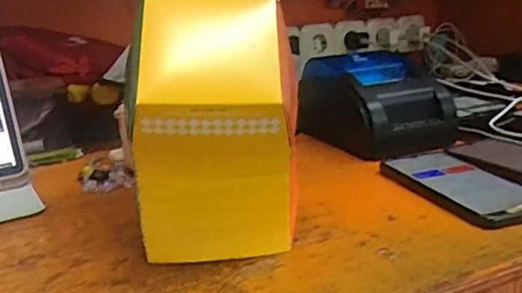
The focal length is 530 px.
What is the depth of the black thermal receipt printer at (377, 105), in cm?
67.5
